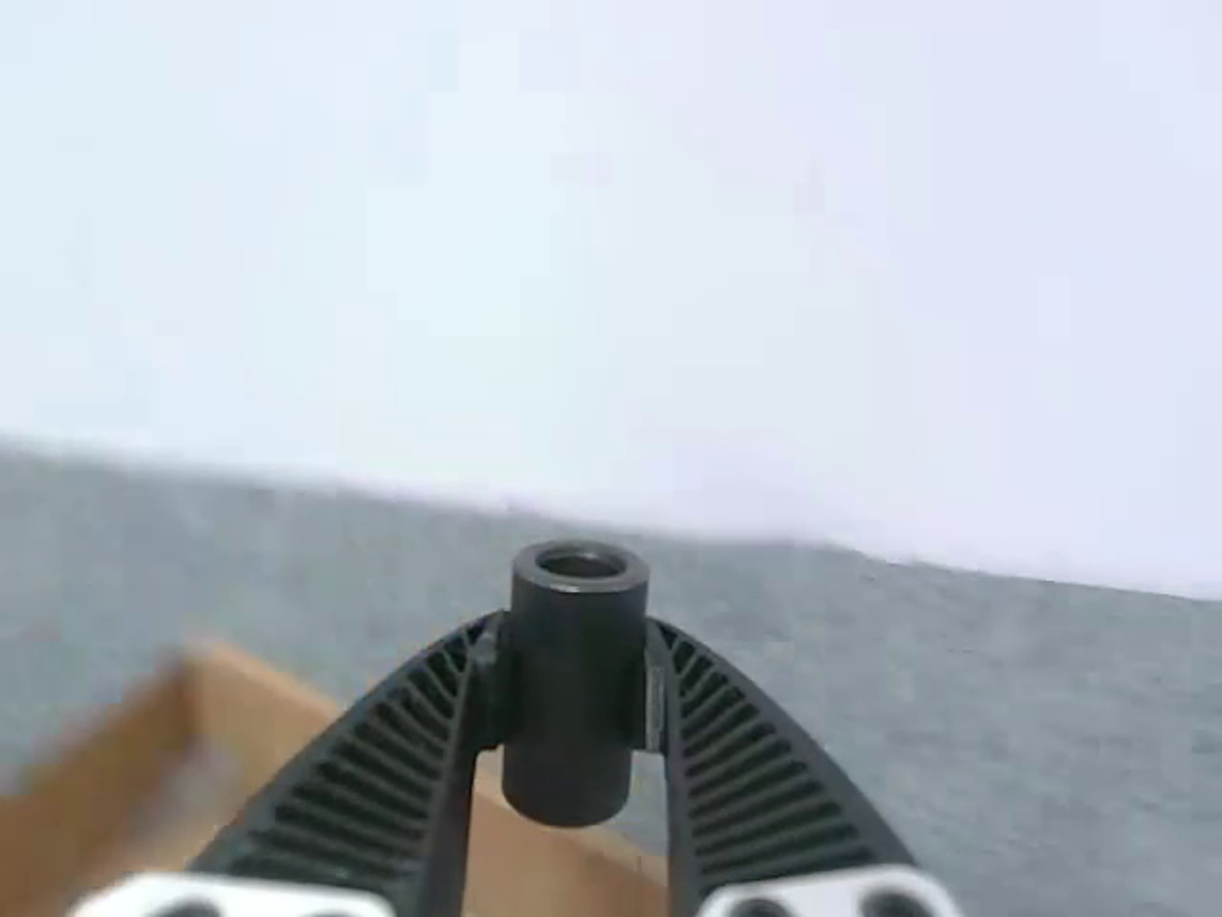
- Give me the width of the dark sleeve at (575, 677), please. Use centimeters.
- 1.9 cm
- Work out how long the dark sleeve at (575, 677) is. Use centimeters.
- 3.9 cm
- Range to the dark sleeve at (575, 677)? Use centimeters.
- 11.3 cm
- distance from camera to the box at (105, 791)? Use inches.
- 7.5 in
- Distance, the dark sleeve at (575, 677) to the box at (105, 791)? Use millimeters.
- 142 mm
